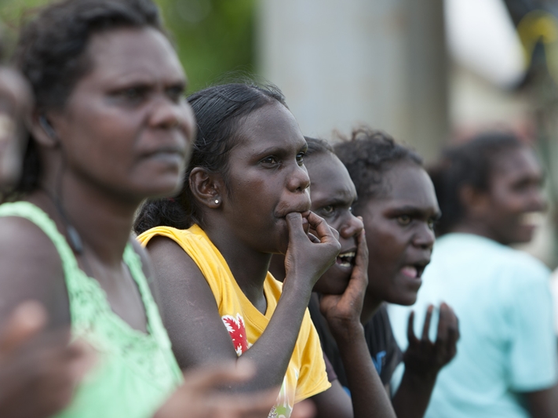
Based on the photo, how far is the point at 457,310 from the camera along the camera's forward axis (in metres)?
8.79

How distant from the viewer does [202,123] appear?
5523 mm

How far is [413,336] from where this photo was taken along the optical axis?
22.8 ft

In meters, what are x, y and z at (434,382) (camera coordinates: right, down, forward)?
(0.67, 0.74, 7.00)

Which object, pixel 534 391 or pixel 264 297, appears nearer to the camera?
pixel 264 297

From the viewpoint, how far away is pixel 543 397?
8485 mm

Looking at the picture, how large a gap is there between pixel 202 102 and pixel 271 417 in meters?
1.25

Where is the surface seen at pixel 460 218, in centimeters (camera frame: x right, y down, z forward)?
(119, 6, 1070)

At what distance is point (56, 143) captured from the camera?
11.4 feet

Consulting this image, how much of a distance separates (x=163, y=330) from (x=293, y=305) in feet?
2.73

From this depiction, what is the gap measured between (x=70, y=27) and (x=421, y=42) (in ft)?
50.8

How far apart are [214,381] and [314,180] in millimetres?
3181

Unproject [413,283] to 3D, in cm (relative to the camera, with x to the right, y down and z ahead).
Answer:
(57, 32, 693)

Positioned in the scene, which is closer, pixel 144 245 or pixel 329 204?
pixel 144 245

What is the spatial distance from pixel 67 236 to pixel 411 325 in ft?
12.1

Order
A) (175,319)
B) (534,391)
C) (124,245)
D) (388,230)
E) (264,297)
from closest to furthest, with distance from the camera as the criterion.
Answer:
(124,245) → (175,319) → (264,297) → (388,230) → (534,391)

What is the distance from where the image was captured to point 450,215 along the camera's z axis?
10.9m

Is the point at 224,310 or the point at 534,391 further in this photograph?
the point at 534,391

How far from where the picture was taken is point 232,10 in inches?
1361

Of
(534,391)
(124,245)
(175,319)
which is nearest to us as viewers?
(124,245)

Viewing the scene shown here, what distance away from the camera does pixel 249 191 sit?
17.1 ft

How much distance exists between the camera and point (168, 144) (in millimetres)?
3490

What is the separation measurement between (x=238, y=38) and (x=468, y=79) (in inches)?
198
